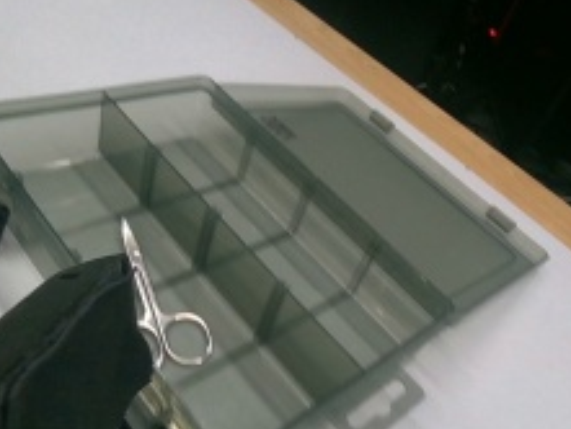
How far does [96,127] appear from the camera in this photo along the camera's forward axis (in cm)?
30.6

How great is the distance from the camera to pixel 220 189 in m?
0.324

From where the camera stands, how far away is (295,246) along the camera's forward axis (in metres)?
0.305

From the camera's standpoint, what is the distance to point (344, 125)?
411 millimetres

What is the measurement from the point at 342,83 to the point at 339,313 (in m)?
0.254

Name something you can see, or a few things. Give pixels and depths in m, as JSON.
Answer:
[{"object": "scissors", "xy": [153, 303], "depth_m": 0.251}]

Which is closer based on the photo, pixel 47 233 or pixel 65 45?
pixel 47 233

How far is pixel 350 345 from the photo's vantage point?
0.266 meters

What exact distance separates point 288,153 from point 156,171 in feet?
0.232

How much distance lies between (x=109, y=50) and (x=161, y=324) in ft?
0.786

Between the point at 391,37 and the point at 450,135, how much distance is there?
3.901 feet

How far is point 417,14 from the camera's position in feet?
5.059

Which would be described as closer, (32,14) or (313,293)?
(313,293)

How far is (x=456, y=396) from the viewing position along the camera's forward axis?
261 mm

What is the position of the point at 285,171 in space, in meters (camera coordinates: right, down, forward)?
(0.000, -0.023, 0.309)

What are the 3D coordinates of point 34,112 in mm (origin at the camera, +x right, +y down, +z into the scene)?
(-117, -48, 275)

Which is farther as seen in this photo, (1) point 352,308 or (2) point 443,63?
(2) point 443,63

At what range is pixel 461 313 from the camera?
0.994 feet
